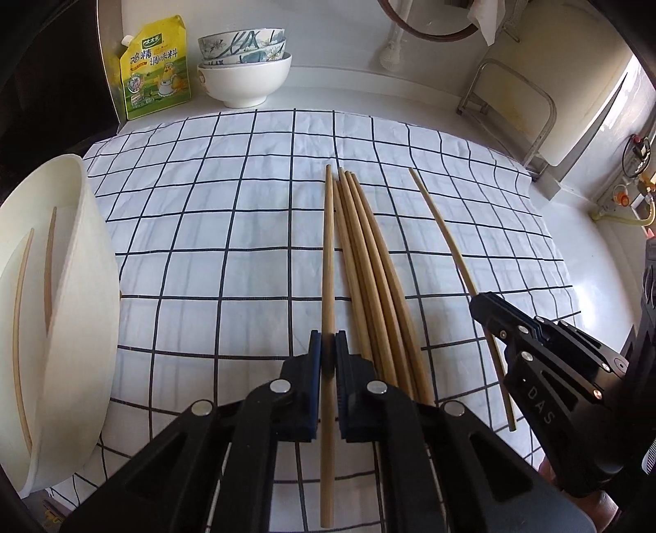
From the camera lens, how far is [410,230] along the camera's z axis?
0.208 meters

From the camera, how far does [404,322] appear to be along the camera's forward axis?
0.509 ft

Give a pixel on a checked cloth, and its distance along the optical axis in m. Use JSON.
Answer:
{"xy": [213, 229], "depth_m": 0.180}

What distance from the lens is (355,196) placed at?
0.210 metres

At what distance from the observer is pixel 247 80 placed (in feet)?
0.761

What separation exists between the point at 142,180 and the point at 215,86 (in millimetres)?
155

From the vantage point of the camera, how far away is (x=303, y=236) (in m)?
0.187

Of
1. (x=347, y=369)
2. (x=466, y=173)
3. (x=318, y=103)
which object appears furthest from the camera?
(x=318, y=103)

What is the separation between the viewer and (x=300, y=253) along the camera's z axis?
7.07 inches

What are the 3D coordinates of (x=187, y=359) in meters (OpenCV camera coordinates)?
(-0.088, 0.053, 0.133)

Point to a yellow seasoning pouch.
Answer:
(158,66)

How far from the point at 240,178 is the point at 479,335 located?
24.7 centimetres

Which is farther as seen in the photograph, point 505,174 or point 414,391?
point 505,174

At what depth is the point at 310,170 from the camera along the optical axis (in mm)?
228

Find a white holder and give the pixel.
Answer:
[61, 311]

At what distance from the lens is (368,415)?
0.069 meters

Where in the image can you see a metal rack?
(552, 111)

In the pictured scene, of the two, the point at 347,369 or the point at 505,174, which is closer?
the point at 347,369

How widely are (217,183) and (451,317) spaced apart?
0.230m

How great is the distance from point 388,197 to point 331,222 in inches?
2.88

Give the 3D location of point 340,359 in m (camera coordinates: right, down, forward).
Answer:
(0.005, 0.034, 0.096)
